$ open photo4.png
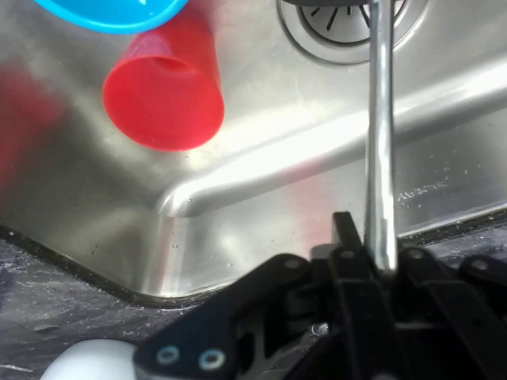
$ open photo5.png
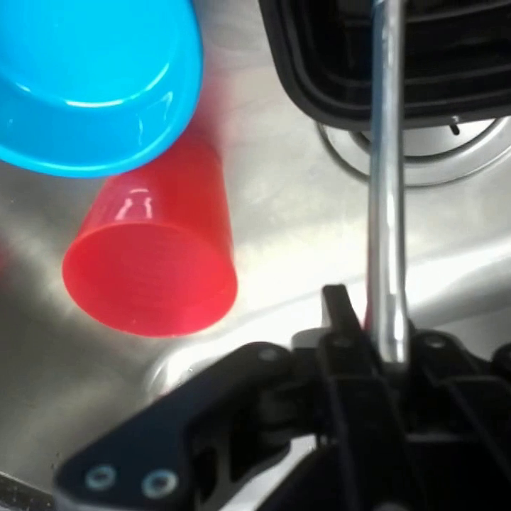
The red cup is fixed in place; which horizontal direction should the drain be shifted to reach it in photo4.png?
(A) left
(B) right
(A) left
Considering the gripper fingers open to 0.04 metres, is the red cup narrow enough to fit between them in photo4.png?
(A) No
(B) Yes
(A) No
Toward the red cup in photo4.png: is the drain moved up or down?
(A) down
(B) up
(A) down
